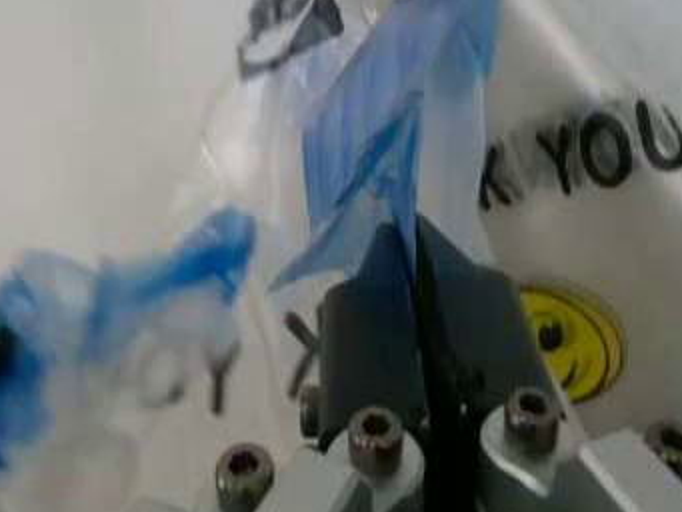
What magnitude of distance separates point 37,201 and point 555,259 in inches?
19.81

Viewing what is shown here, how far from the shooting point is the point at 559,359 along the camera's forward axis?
37.9cm

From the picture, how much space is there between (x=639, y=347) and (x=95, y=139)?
0.454 metres

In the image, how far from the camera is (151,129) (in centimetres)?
53.6

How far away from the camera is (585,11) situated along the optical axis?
0.352 meters

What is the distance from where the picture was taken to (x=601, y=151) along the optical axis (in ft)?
1.065

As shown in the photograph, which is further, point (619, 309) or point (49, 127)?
point (49, 127)

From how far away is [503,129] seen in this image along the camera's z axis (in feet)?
1.195

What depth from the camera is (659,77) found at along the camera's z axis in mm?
350

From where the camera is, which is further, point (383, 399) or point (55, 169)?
point (55, 169)

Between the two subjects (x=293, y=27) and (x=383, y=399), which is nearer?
(x=383, y=399)

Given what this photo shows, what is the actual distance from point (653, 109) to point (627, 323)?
0.085m

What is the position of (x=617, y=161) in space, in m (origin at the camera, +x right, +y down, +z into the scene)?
(0.136, -0.035, 0.320)

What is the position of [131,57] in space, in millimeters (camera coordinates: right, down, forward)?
(-169, -120, 520)

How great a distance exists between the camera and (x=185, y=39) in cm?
49.0

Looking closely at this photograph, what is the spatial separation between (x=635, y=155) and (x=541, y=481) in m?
0.262

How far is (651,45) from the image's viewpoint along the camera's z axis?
13.67 inches
